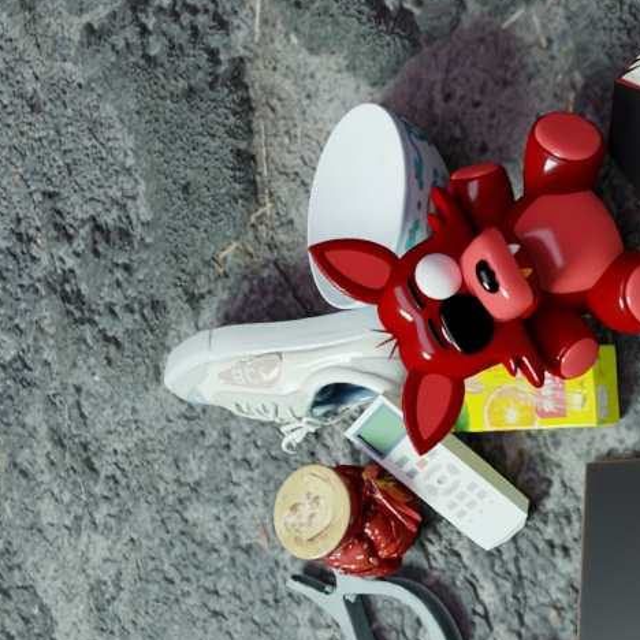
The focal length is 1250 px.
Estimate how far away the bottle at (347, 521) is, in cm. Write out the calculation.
Edges: (273, 521), (421, 521)
Actual span parallel to the image plane ≈ 11.1 cm
Apparent span = 421 - 273 = 148 px
Distance from the camera = focal length · actual span / apparent span = 1250 · 11.1 / 148 = 93.8 cm
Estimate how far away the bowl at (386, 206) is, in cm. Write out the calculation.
Edges: (403, 117), (336, 308)
Actual span parallel to the image plane ≈ 14.6 cm
Apparent span = √((403 - 336)² + (308 - 117)²) = 202 px
Distance from the camera = focal length · actual span / apparent span = 1250 · 14.6 / 202 = 90.3 cm
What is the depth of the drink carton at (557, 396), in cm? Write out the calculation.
Edges: (464, 395), (618, 385)
Actual span parallel to the image plane ≈ 11.0 cm
Apparent span = √((618 - 464)² + (395 - 385)²) = 154 px
Distance from the camera = focal length · actual span / apparent span = 1250 · 11.0 / 154 = 89.3 cm
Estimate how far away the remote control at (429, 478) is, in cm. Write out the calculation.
Edges: (366, 407), (517, 533)
Actual span parallel to the image plane ≈ 14.4 cm
Apparent span = √((517 - 366)² + (533 - 407)²) = 197 px
Distance from the camera = focal length · actual span / apparent span = 1250 · 14.4 / 197 = 91.4 cm
